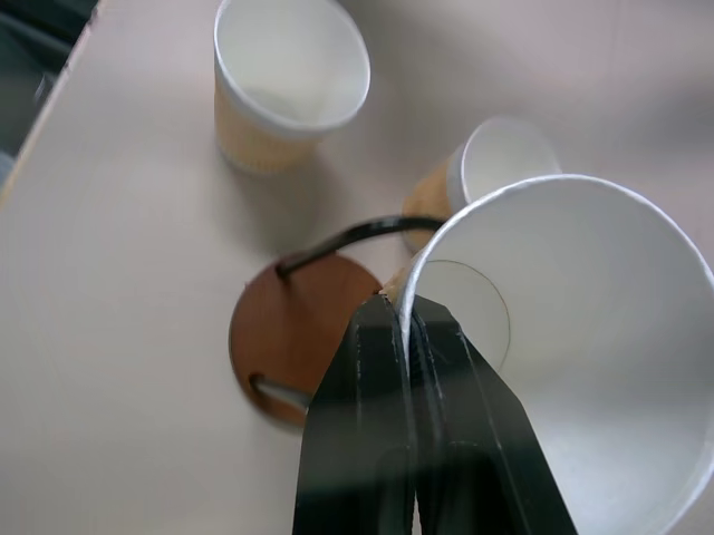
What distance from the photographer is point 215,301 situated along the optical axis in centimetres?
25.6

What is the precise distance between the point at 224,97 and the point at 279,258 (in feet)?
0.33

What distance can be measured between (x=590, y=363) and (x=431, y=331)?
0.08 m

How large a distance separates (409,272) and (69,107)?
0.25 metres

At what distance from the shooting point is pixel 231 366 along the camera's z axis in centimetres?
25.3

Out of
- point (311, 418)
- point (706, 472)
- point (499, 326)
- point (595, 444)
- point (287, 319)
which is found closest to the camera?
point (311, 418)

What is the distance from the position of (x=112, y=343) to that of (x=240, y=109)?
139 mm

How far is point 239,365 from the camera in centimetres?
25.2

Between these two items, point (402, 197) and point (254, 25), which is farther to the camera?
point (402, 197)

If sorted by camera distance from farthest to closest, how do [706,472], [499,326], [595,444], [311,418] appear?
[499,326], [595,444], [706,472], [311,418]

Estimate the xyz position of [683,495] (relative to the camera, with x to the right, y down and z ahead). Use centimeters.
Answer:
(6.7, 4.6, 8.8)

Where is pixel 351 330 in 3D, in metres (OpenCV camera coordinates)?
(0.000, 0.011, 0.076)

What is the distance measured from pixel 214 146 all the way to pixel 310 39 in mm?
89

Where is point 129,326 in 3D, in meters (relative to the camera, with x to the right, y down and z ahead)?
(-0.119, 0.032, 0.236)

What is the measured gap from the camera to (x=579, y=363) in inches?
5.19

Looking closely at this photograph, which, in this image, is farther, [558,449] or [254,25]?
[254,25]

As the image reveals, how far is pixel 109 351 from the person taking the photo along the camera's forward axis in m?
0.23

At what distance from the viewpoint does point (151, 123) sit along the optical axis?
0.26 meters

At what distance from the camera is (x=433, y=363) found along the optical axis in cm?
6.8

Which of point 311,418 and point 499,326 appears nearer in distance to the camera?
point 311,418

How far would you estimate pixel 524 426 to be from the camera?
63 mm

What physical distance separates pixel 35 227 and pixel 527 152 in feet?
0.91

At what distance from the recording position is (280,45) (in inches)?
8.95
